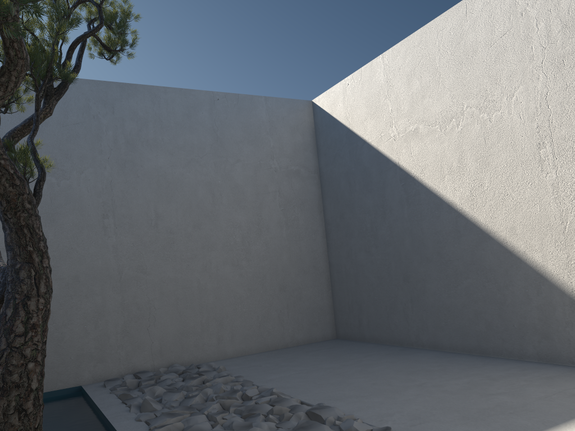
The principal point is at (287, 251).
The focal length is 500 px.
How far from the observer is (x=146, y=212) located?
15.5ft

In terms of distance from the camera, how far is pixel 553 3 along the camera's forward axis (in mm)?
3215

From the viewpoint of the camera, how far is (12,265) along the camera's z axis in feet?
5.28

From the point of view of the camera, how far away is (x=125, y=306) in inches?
179

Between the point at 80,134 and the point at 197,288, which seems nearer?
the point at 80,134

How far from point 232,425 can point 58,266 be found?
8.33 ft

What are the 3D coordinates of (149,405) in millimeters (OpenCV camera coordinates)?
(-892, 996, 3213)

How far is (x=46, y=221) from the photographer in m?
4.30

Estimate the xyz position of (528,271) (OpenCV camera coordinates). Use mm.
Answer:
(1698, 144, 3496)

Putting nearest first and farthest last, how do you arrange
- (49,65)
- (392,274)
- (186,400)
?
(49,65)
(186,400)
(392,274)

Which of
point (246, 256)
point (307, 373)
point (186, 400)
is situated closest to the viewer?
point (186, 400)

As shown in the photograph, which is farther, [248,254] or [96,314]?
[248,254]

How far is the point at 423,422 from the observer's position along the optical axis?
244 cm

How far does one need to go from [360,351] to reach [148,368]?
6.48 ft

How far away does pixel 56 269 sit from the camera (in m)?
4.31

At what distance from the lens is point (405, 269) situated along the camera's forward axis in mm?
4585

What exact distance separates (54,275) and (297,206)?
256cm

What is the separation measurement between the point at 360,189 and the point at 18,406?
4073 mm

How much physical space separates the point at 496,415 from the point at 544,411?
0.77 feet

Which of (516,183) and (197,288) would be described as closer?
(516,183)

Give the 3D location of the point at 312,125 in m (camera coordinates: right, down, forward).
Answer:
(0.29, -1.45, 5.73)

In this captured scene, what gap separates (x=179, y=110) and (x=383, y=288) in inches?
106

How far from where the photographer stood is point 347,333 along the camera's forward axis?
5.45 metres
